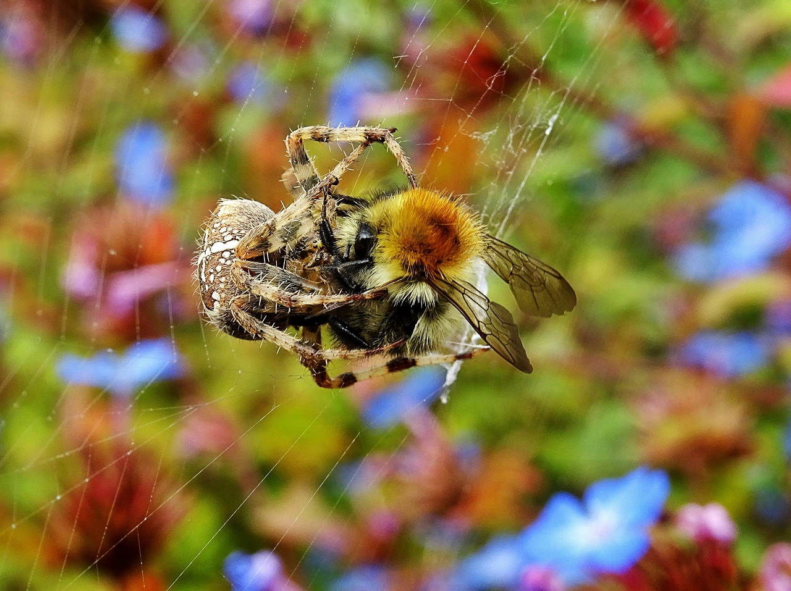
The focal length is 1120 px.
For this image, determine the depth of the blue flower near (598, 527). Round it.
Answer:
About 0.12 metres.
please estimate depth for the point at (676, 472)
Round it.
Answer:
About 0.14 metres.
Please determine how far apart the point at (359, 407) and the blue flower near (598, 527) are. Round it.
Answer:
About 0.04 metres.
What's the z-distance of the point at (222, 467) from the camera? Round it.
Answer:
About 0.15 metres.
